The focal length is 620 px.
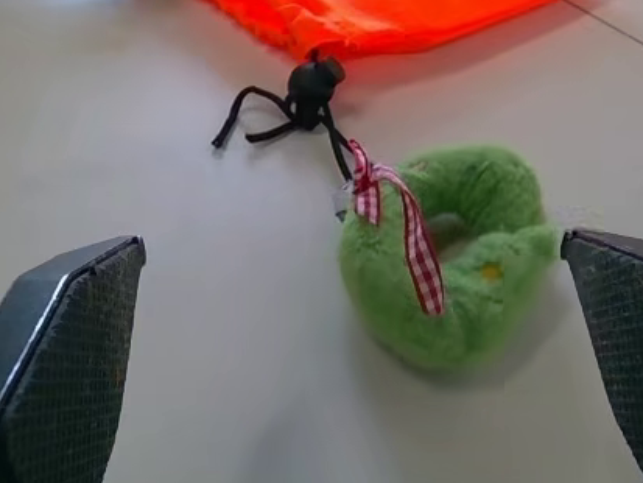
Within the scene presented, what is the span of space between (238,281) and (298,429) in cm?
4.8

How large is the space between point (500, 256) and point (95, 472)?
0.358 ft

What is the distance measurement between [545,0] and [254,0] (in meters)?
0.14

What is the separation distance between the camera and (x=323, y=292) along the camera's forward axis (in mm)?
177

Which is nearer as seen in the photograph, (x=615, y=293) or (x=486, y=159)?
(x=615, y=293)

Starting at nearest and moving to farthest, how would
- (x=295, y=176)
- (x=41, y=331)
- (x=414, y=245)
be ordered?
(x=41, y=331), (x=414, y=245), (x=295, y=176)

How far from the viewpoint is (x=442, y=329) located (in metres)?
0.15

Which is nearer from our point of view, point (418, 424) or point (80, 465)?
point (80, 465)

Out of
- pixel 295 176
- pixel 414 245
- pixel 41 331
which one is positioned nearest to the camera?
pixel 41 331

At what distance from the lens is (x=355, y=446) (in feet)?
0.48

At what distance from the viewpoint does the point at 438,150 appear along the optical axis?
0.584 feet

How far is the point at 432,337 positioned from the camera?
14.8 centimetres

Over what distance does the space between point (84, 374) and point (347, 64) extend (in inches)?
7.70

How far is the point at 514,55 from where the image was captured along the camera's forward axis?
0.27 metres

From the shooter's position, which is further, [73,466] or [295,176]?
[295,176]

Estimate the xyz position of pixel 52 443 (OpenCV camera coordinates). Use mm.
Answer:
(-29, 21, 64)

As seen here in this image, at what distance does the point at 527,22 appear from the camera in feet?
0.94

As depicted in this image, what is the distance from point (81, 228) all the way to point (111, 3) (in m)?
0.14

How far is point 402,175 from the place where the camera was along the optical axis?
17.4 centimetres

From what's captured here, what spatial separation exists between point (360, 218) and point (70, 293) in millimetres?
99

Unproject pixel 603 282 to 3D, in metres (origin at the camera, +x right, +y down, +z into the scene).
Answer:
(0.041, 0.006, 0.091)

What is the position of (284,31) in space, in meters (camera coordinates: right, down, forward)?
(-0.015, -0.084, 0.243)

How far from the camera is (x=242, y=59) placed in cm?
25.0
